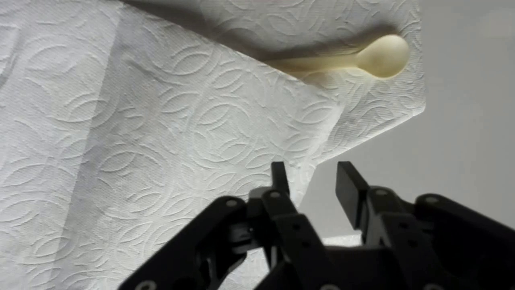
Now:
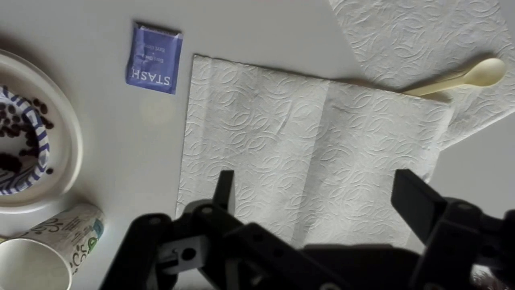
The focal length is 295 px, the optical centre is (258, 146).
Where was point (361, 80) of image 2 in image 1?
[192, 19]
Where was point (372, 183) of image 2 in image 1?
hidden
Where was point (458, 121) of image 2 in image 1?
[340, 124]
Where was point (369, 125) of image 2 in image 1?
[202, 112]
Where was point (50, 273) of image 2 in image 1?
out of view
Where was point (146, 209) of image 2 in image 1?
out of view
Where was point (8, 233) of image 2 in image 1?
out of view
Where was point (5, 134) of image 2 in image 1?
out of view
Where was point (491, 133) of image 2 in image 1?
[376, 149]
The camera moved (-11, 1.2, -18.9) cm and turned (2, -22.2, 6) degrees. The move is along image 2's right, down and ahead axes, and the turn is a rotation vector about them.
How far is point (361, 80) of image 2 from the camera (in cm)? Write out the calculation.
Match in image 1: (192, 19)
Lens distortion: small
Without the rotation = (192, 19) rotated by (-2, 22.2, -6) degrees = (296, 35)
Disparity in x = 296 - 361 = -65 px
Pixels from centre = 296 - 258 = 38 px
Depth = (focal length * move right - pixels from centre * move ahead) / disparity = (295 * (-11) - 38 * (-18.9)) / (-65) = (-3245 - (-718.2)) / (-65) = -2526.8 / (-65) = 38.9 cm
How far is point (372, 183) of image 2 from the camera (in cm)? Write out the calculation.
Match in image 1: hidden, so can't triangulate
Depth: about 43.1 cm
